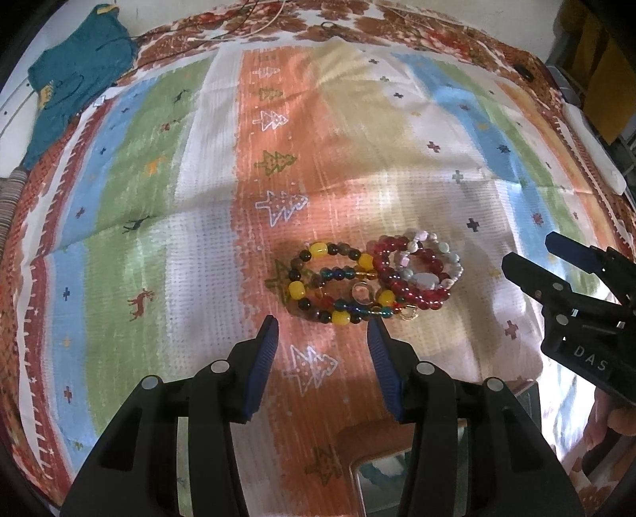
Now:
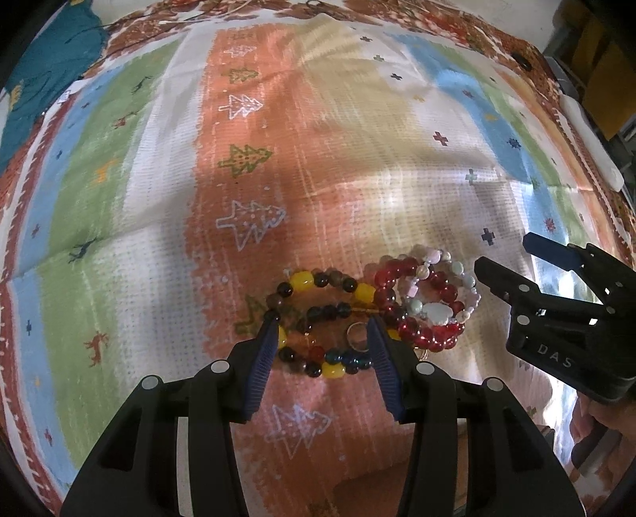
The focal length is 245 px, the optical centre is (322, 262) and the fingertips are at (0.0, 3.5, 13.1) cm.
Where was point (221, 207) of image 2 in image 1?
[258, 195]
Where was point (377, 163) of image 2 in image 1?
[377, 165]
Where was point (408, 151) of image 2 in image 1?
[403, 157]
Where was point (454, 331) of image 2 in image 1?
[441, 295]
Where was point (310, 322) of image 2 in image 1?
[323, 280]
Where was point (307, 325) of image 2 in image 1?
[321, 282]
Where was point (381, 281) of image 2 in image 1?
[379, 251]
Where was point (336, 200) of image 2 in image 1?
[345, 192]
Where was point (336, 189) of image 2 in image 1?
[345, 184]
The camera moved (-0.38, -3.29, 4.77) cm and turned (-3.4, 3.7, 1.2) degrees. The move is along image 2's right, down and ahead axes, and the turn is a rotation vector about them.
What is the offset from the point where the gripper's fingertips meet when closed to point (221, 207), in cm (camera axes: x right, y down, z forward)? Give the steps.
Same point in image 1: (258, 195)
Lens distortion: small
With the camera's turn undone = (258, 195) rotated by (3.4, -3.7, -1.2) degrees = (238, 179)
Parallax in y = 179 − 207 = -28 px
Pixels from centre = 179 − 262 = -83 px
Depth = (focal length × move down − pixels from centre × move ahead) / parallax = (245 × (-3.29) − (-83) × 4.77) / (-28) = (-806.05 − (-395.91)) / (-28) = -410.14 / (-28) = 14.6 cm
Right of the camera ≈ -6.5 cm
Down from the camera ≈ -3.6 cm
From the fingertips = (right, down, depth) − fingertips = (-6.5, -3.6, 14.6) − (0.0, 3.5, 13.1) = (-6.5, -7.1, 1.5) cm
Between the fingers? no
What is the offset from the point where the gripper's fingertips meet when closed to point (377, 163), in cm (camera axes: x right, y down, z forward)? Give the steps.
Same point in image 1: (377, 165)
Lens distortion: too large to triangulate
Depth ≈ 17.5 cm
Right of the camera ≈ 4.2 cm
Down from the camera ≈ -7.7 cm
From the fingertips = (right, down, depth) − fingertips = (4.2, -7.7, 17.5) − (0.0, 3.5, 13.1) = (4.2, -11.2, 4.4) cm
Between the fingers? no
